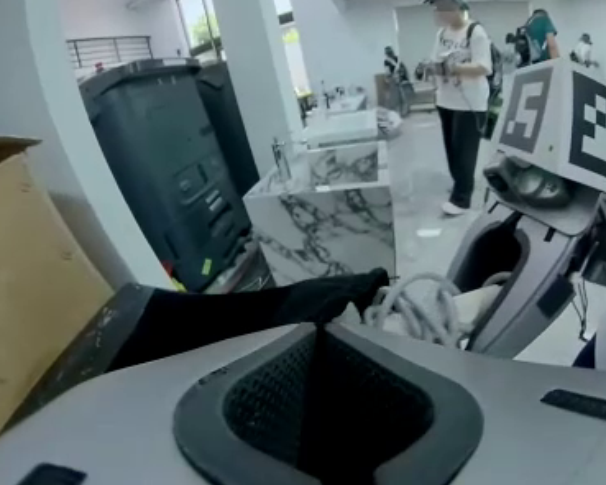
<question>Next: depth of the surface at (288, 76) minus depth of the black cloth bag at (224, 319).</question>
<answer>73.5 cm</answer>
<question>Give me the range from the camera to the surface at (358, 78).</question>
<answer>451.2 cm</answer>
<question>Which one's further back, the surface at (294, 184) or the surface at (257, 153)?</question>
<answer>The surface at (257, 153)</answer>
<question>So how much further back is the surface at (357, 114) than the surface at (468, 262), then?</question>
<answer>142.8 cm</answer>
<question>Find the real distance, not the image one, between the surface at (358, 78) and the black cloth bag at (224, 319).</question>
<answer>566.8 cm</answer>
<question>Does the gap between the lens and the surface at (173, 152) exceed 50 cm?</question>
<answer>Yes</answer>
